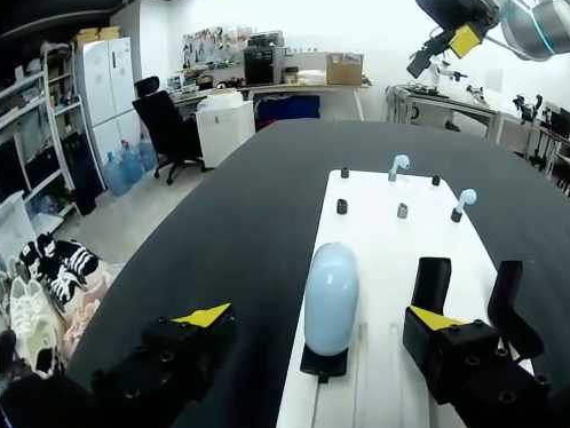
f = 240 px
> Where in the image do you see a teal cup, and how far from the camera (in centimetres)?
I can't answer that: there isn't a teal cup in the photo.
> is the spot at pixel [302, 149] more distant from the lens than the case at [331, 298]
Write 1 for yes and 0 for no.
1
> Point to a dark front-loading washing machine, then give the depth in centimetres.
I can't spot any dark front-loading washing machine.
